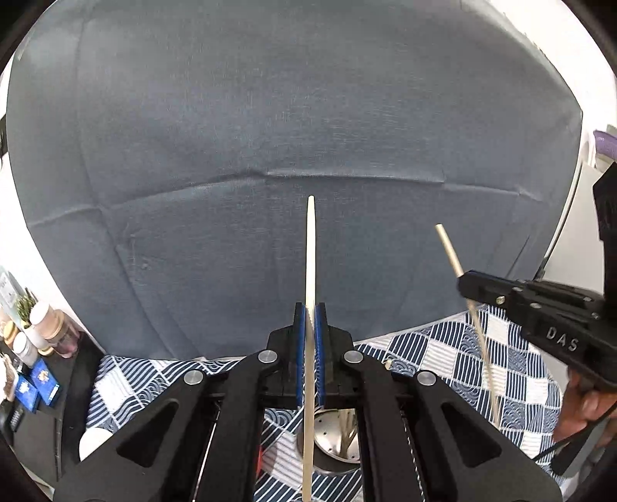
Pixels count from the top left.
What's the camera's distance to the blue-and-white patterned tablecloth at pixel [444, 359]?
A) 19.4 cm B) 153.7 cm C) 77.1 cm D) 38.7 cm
D
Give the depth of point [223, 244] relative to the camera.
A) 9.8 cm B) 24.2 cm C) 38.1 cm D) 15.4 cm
B
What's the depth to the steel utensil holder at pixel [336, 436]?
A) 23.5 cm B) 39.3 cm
A
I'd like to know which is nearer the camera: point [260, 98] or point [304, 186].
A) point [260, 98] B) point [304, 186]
A
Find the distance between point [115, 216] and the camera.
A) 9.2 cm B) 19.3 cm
B
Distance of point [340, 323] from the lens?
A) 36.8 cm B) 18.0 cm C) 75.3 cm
A
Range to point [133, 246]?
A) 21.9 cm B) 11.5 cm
A
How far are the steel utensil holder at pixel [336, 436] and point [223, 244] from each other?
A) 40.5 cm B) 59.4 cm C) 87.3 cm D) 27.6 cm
D
